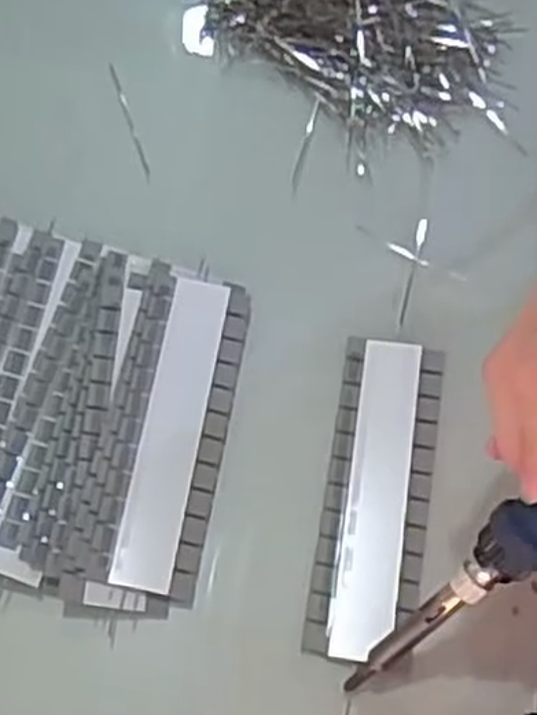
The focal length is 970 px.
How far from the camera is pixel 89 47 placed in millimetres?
456

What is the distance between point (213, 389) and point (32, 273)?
8.6cm

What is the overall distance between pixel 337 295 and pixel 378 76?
0.113 meters

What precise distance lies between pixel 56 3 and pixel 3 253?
14.1 cm

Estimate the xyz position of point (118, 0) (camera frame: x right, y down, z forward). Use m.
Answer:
(-0.070, -0.164, 0.464)

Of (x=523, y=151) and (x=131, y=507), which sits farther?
(x=523, y=151)

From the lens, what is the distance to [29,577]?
0.333 meters

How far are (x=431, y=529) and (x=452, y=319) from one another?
89 millimetres

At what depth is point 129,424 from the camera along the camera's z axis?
1.183 feet

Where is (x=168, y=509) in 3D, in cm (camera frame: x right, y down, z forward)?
(-3.6, 5.5, 34.9)

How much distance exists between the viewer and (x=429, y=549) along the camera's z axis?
1.164 ft

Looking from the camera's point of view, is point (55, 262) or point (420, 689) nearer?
point (420, 689)

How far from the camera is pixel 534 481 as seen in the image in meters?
0.283

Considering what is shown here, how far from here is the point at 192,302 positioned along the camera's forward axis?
1.271 ft

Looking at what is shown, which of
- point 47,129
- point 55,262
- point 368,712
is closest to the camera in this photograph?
point 368,712

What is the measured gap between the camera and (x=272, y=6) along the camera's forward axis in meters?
0.462

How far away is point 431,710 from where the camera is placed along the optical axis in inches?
13.11

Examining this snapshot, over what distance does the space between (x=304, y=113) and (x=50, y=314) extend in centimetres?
14.9

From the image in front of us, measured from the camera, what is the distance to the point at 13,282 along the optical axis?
0.383 meters

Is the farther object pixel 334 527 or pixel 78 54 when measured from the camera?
pixel 78 54

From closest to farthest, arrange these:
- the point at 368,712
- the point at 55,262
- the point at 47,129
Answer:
the point at 368,712, the point at 55,262, the point at 47,129

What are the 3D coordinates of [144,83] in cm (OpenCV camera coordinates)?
(-5.6, -12.3, 45.1)
